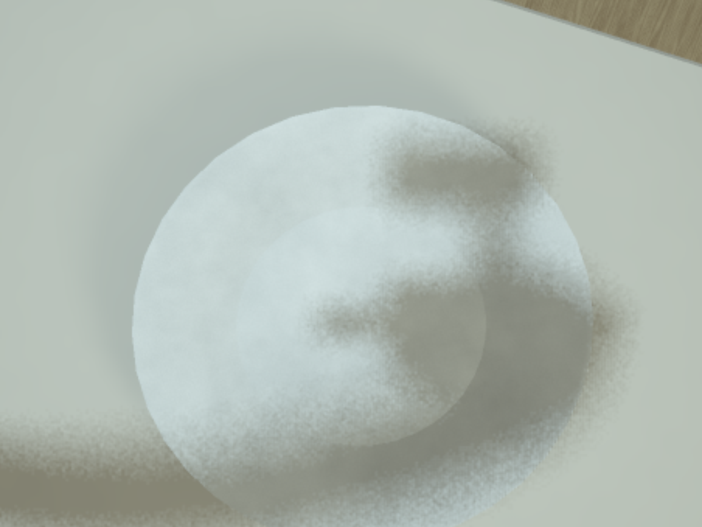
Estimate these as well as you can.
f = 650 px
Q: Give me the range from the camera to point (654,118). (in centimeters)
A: 34.4 cm
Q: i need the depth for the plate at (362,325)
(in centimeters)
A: 35.8 cm
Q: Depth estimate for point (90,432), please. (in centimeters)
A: 37.1 cm
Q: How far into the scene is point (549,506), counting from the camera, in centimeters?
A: 39.0 cm
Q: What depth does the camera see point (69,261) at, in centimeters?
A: 34.9 cm
